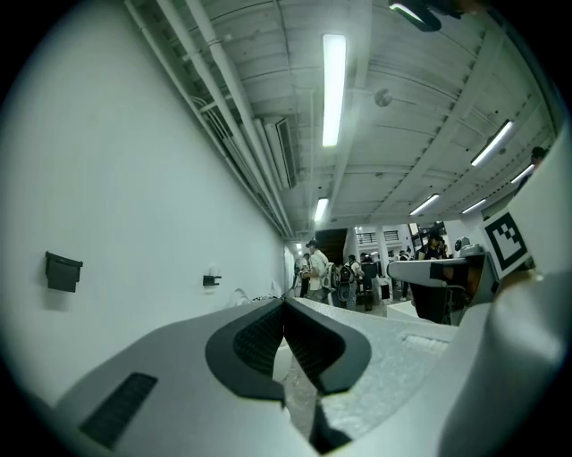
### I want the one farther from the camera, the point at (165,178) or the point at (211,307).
The point at (211,307).

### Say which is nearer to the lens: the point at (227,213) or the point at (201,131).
The point at (201,131).

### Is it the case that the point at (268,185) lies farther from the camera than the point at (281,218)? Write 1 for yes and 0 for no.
0

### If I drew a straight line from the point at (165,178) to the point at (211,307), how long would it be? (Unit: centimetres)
123 centimetres.

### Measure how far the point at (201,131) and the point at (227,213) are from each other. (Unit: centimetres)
103 centimetres.

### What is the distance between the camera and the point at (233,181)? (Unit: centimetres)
189 centimetres.

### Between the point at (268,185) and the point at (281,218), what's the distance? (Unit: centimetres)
148 centimetres.

